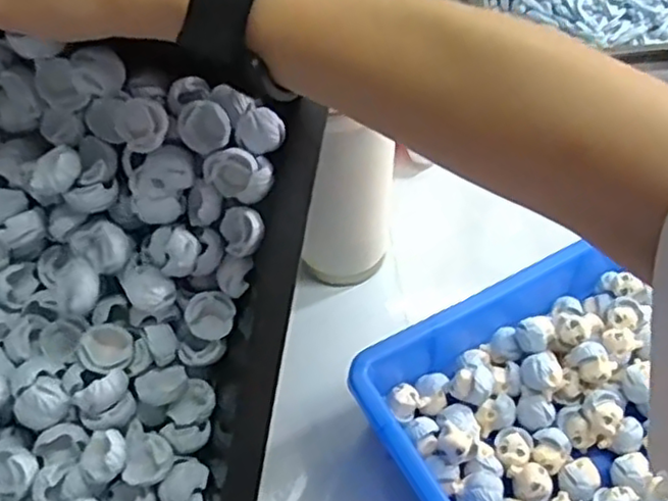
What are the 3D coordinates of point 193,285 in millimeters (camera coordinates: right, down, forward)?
(-70, 18, 363)

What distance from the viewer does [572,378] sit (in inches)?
16.58

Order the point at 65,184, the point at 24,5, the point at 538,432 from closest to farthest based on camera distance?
the point at 24,5 < the point at 65,184 < the point at 538,432

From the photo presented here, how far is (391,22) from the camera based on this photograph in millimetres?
207

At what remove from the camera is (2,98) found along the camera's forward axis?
361mm

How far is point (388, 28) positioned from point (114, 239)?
0.185m

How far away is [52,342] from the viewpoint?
0.358 metres

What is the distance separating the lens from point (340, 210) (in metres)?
0.503

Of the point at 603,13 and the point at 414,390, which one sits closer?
the point at 414,390

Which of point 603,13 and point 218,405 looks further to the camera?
point 603,13

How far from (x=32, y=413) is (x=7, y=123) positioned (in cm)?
14.3

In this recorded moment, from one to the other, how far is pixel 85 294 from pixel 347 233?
0.220 meters

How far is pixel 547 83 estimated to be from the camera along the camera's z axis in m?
0.182

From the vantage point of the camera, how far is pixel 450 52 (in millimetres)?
197

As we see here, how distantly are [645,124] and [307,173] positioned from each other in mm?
192

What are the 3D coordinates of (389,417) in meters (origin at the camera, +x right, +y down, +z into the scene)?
(0.033, 0.095, 0.384)

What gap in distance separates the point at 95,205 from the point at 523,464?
10.89 inches

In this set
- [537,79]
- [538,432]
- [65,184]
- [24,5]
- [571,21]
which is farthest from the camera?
[571,21]

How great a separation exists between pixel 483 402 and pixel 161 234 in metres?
0.222

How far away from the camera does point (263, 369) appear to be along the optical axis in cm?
33.5

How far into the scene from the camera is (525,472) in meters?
0.388

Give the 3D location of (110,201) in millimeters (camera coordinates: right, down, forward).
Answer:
(-104, -23, 342)
